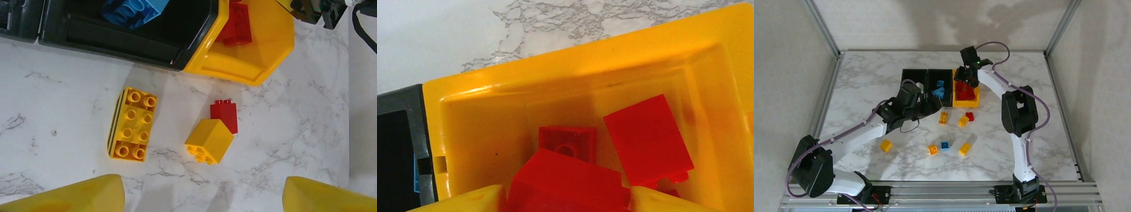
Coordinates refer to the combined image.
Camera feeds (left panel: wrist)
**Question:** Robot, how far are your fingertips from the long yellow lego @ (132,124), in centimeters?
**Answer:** 13.9 cm.

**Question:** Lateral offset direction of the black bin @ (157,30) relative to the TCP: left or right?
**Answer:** Left.

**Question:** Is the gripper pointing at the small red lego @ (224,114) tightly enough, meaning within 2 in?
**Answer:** No.

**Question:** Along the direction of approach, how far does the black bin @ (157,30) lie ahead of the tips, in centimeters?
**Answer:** 19.5 cm.

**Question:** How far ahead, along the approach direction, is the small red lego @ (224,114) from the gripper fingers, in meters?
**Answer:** 0.187 m.

